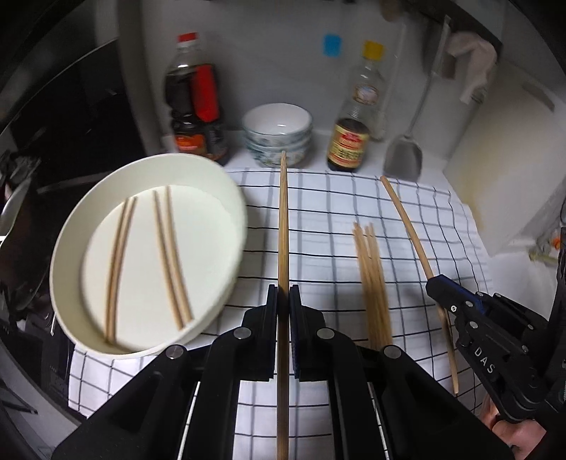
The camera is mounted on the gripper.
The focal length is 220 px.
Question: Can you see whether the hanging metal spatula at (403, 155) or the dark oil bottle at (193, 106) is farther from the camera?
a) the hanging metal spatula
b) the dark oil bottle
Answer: a)

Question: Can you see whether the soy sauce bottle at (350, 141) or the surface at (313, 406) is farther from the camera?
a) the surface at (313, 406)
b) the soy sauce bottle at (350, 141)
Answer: b)

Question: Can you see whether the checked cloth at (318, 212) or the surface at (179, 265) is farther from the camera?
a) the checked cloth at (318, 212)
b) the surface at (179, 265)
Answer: a)

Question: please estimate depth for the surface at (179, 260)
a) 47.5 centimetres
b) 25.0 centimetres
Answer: b)

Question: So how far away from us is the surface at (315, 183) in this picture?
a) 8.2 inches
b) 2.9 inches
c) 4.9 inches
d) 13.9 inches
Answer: d)

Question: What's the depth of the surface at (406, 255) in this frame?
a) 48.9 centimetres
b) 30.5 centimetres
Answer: b)

